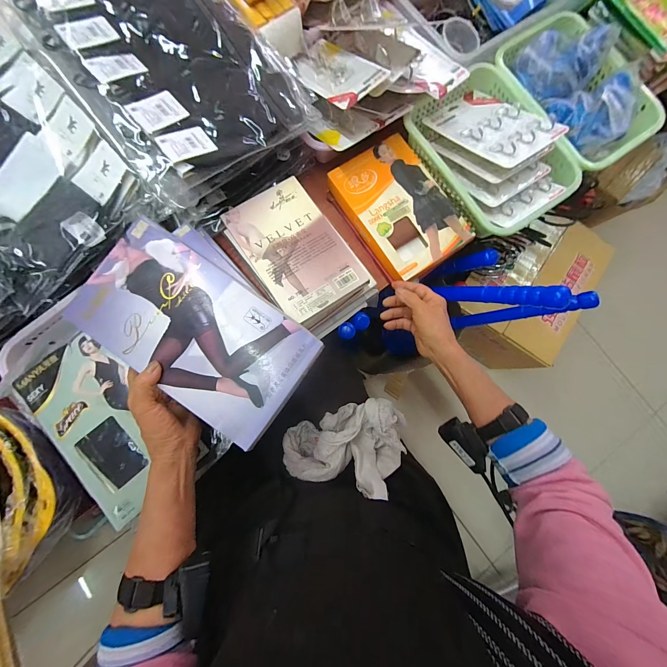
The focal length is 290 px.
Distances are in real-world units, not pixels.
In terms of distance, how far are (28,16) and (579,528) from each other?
96.9 centimetres

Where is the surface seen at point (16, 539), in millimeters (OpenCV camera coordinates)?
(-387, 251, 350)

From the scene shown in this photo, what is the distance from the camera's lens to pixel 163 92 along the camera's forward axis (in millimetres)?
434

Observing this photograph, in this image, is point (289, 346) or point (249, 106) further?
point (249, 106)

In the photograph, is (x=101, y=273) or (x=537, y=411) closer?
(x=101, y=273)

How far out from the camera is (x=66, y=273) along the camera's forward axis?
0.422 m

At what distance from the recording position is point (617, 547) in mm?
242

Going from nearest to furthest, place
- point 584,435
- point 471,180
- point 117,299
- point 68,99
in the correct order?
point 117,299
point 68,99
point 471,180
point 584,435

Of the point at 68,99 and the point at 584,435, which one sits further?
the point at 584,435

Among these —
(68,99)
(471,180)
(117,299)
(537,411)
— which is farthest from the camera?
(537,411)

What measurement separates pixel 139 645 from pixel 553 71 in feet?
3.448

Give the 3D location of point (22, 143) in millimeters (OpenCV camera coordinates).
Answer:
(-470, -288, 433)

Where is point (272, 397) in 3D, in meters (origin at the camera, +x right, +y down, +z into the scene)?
(-0.070, 0.074, 0.331)

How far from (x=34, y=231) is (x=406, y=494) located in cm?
65.1

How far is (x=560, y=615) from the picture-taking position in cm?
18.5

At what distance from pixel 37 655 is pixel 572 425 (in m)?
1.887

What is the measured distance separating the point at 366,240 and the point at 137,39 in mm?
463

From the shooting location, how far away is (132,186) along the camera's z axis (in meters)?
0.423

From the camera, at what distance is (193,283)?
33.7 centimetres

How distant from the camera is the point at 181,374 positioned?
329 millimetres

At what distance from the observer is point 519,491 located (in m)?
0.328

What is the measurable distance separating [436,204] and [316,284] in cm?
29.4

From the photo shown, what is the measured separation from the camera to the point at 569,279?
814mm
